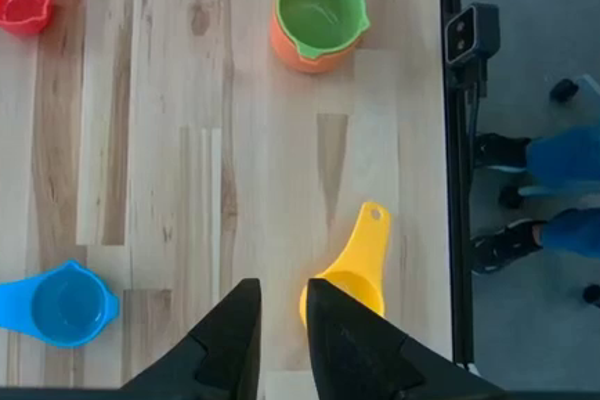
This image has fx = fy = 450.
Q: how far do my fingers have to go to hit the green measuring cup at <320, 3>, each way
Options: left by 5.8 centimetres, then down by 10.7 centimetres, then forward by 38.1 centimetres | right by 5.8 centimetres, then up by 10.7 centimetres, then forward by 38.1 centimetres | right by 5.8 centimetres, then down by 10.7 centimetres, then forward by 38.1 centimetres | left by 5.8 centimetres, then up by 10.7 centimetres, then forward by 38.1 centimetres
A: right by 5.8 centimetres, then up by 10.7 centimetres, then forward by 38.1 centimetres
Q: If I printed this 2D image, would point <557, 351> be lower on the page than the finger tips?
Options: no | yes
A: yes
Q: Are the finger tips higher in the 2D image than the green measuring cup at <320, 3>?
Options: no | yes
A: no
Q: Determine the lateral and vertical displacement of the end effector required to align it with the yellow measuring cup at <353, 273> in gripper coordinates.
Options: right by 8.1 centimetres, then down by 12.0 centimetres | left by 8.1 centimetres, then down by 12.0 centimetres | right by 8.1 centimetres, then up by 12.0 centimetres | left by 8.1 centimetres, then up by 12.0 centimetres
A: right by 8.1 centimetres, then down by 12.0 centimetres
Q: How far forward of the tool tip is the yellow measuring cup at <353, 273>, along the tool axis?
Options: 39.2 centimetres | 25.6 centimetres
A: 25.6 centimetres
